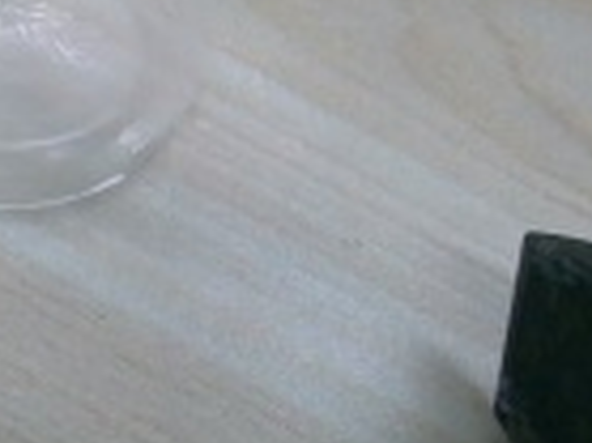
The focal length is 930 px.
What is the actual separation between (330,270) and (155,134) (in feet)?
0.09

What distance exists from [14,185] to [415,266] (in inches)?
1.93

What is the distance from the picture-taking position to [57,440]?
0.10 m

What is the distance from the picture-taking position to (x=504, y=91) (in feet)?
0.44

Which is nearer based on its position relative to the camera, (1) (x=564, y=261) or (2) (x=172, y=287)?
(1) (x=564, y=261)

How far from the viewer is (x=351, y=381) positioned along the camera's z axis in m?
0.11

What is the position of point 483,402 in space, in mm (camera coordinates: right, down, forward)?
(20, 20, 111)

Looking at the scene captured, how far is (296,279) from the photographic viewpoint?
0.11m

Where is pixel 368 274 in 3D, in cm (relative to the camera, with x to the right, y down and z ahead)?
(0.8, 0.6, 11.6)

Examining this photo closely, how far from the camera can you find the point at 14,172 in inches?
4.15

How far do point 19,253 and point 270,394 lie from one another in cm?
3.3

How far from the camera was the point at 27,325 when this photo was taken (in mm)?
103

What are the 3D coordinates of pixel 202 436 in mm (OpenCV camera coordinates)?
(-10, 23, 101)

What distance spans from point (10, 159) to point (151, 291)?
0.02 metres

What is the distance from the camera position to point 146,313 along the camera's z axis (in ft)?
0.35

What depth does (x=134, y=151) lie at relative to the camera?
0.370ft

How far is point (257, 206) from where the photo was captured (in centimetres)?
11.8

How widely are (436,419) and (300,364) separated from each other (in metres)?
0.02

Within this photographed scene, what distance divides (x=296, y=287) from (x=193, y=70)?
29 mm
